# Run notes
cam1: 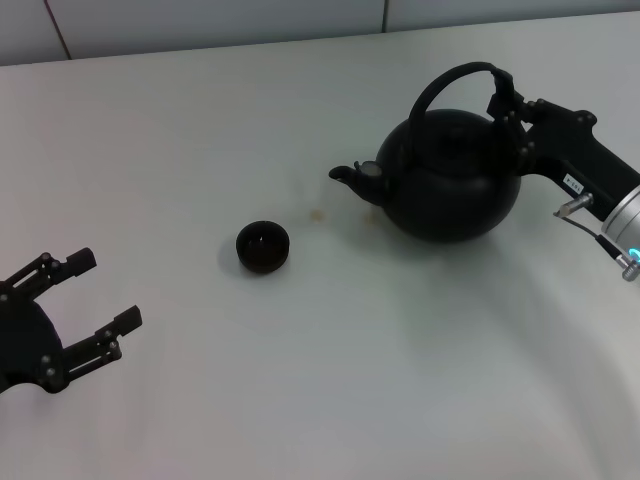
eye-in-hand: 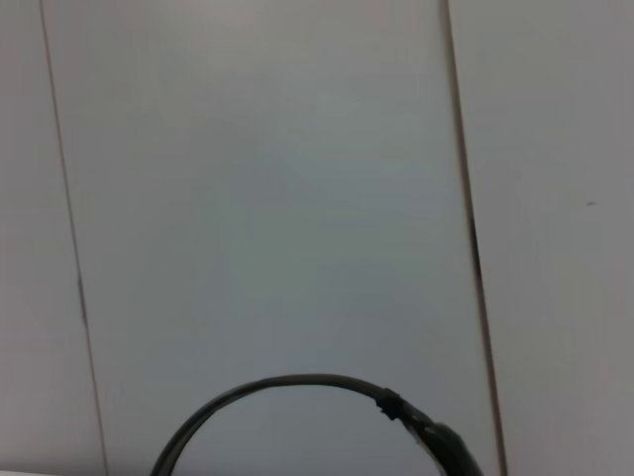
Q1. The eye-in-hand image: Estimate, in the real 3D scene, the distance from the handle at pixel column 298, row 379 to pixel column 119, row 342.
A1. 19.7 centimetres

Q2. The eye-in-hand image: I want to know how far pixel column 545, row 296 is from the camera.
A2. 40.6 centimetres

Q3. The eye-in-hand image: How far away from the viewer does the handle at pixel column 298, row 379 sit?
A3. 49.4 centimetres

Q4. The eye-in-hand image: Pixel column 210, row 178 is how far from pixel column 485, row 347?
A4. 26.7 centimetres

